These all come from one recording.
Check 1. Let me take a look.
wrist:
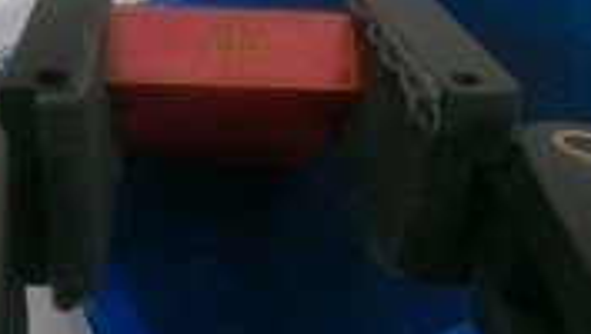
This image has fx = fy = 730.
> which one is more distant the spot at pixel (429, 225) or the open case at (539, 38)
open case at (539, 38)
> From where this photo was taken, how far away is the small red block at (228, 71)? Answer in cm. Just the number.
10.0
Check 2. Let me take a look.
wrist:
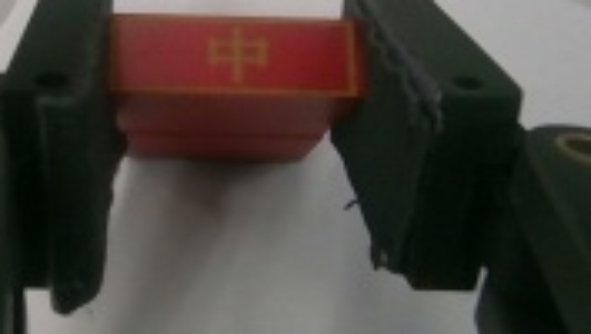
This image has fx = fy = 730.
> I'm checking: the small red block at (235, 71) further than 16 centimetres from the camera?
no
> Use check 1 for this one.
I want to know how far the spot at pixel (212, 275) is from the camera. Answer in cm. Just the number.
12.1
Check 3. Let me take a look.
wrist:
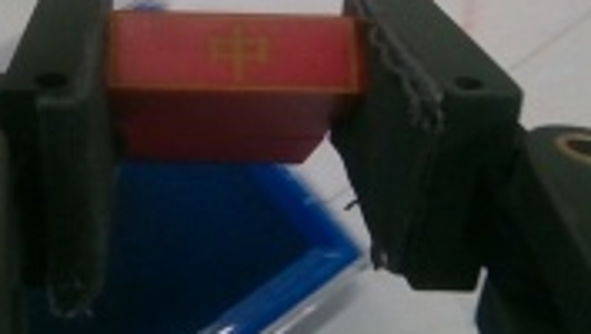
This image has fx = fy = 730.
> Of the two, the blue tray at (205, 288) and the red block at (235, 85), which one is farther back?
blue tray
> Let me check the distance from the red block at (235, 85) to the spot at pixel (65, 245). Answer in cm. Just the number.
3.2
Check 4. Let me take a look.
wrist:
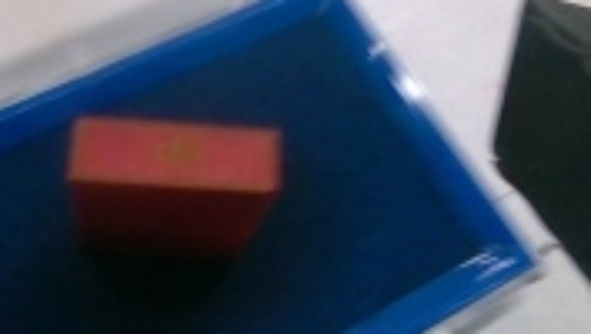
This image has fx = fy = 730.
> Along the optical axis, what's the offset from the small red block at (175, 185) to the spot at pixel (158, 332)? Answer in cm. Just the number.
2.7
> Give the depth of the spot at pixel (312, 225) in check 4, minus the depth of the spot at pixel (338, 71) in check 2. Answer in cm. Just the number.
5.4
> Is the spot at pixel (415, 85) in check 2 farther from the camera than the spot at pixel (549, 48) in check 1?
no
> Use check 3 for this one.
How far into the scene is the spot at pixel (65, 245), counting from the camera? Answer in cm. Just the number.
8.4
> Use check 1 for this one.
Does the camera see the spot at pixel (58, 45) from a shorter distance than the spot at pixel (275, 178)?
yes
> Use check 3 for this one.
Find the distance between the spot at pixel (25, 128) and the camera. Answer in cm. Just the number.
7.8
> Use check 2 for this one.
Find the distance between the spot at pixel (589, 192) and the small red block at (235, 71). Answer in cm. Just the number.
4.6
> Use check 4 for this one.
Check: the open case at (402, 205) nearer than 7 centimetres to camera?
no
